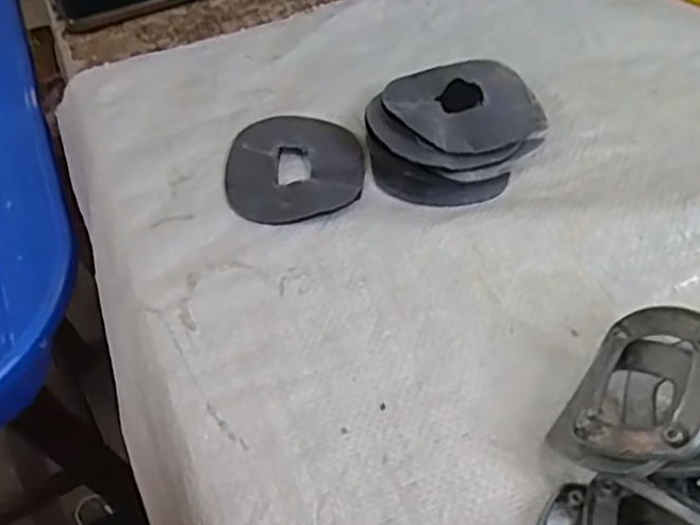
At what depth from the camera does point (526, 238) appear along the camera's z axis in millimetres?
368

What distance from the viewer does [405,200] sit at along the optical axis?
39.1 centimetres

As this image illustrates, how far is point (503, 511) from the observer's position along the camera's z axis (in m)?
0.29

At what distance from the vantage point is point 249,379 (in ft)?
1.06

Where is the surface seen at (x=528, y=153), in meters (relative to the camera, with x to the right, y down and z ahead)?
(0.098, -0.061, 0.401)

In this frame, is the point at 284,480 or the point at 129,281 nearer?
the point at 284,480

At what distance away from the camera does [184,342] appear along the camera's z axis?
1.104ft

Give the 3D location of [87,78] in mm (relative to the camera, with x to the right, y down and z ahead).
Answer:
(-172, -121, 455)

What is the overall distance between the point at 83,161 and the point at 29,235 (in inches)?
11.88

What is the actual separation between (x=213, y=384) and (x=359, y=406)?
6.7cm

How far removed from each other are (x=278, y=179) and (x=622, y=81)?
0.733 ft

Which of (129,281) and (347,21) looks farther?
(347,21)

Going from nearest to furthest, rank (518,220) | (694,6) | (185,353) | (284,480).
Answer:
(284,480)
(185,353)
(518,220)
(694,6)

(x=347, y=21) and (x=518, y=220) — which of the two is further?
(x=347, y=21)

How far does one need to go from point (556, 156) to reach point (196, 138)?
0.21 meters

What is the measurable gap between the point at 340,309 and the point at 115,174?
16.4cm

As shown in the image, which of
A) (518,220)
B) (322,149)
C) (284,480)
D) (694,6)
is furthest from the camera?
(694,6)

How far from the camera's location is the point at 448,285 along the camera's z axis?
1.169 ft

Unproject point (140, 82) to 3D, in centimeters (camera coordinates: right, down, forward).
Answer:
(-13.5, -11.7, 45.1)

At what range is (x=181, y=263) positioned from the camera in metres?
0.36

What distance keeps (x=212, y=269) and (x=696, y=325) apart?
0.22 meters

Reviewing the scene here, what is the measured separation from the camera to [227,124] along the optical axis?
43.0 centimetres

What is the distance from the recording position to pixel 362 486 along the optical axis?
0.974ft
